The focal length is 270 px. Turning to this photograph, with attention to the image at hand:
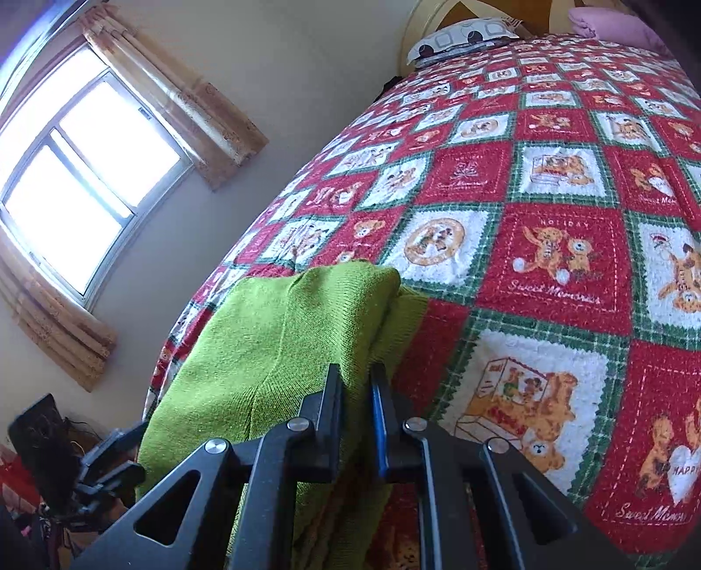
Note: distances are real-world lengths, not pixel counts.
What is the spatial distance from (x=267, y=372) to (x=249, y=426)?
34 millimetres

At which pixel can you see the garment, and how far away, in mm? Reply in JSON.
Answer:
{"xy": [281, 333], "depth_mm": 167}

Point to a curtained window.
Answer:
(79, 184)

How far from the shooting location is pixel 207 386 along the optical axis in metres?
0.164

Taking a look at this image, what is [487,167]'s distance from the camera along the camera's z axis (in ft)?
0.673

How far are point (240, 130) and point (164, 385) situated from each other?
4.306ft

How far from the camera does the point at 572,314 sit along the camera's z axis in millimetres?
103

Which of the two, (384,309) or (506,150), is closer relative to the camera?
(384,309)

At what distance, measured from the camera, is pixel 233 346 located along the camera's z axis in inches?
7.41

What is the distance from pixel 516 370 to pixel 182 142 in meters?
1.537

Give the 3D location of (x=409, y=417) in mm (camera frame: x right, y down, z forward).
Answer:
(19, 39, 83)

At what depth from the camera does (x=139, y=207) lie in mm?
992

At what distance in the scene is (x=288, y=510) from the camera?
0.047 meters

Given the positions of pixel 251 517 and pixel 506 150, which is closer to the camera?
pixel 251 517

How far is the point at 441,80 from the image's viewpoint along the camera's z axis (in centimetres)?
55.9

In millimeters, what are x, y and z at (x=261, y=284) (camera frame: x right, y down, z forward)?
(-84, -16, 236)

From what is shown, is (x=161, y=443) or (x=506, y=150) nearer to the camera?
(x=161, y=443)

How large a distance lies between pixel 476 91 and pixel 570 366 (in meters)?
0.513

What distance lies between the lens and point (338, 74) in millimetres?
1464
